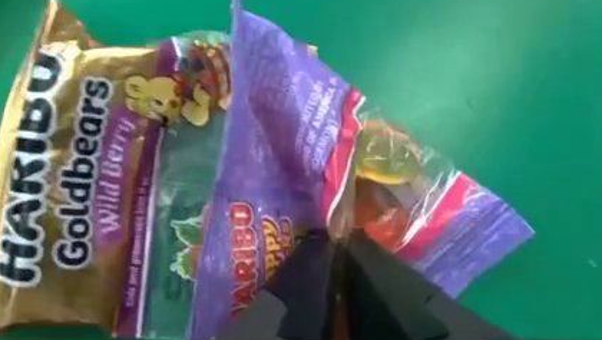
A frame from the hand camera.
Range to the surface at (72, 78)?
92 mm.
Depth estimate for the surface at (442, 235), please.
103 mm.
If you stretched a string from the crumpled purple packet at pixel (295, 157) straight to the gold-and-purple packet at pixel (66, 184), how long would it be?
47 mm.
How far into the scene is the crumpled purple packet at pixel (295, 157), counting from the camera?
99 mm.
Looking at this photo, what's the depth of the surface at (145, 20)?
108 mm.
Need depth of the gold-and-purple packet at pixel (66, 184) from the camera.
92 mm.
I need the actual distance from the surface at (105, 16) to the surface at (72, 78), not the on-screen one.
23 mm.
